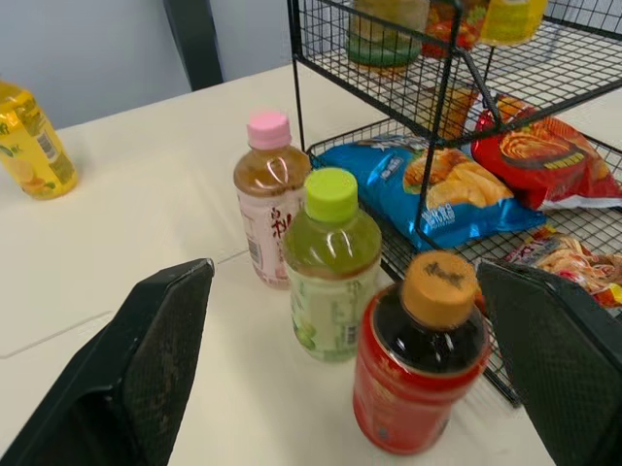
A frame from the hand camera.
Suppose a gust pushed the yellow bottle near (512, 21) rightward in the camera's view. Would that bring it nearer to the lime cap near (331, 188) side to side?
No.
If motion from the lime cap near (331, 188)'s position to the yellow bottle near (512, 21)'s position continued one more equal step, would it end up to the left or right of the yellow bottle near (512, 21)?
Right.
If the arm drove the camera straight at either of the lime cap near (331, 188) or the yellow bottle near (512, 21) at the same speed, which would leave more time to stop before impact?
The yellow bottle.
Swinging the camera right or left: which one points it more at the orange cap near (439, 288)?
Right.
